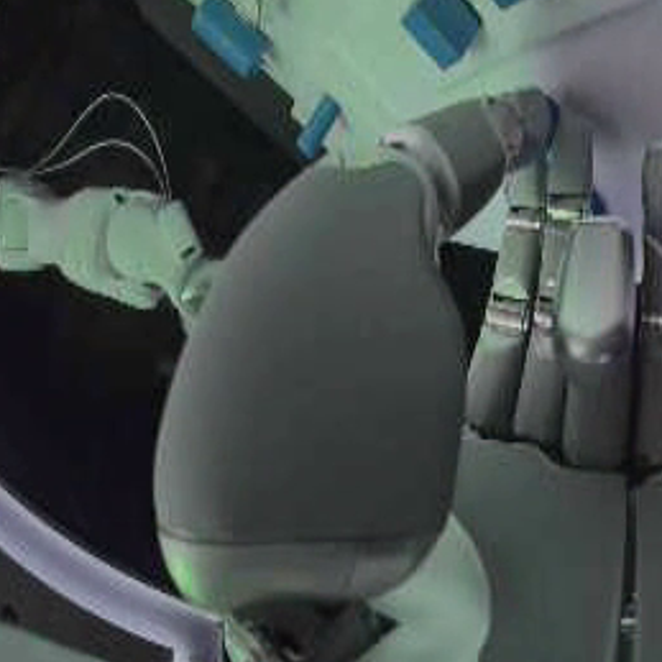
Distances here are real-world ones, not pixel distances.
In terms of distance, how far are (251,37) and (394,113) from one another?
0.128 metres

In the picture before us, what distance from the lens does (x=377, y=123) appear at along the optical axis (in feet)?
0.722

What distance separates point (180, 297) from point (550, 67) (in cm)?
37.9

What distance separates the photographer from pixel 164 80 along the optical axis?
55.4 centimetres

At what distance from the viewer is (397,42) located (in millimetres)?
132

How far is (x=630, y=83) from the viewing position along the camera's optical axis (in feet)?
0.217

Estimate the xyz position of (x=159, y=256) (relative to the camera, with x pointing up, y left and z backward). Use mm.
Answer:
(53, 185, -354)

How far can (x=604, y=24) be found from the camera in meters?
0.057

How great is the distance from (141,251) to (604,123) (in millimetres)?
402

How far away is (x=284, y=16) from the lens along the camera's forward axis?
0.610 ft

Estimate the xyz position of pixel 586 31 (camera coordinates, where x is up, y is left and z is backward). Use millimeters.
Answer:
(70, -73, -64)

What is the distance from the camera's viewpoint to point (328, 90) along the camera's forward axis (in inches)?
9.09

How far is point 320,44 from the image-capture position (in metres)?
0.184

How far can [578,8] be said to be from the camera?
56 millimetres

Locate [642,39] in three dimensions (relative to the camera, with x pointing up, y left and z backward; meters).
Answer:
(0.063, -0.083, -0.051)
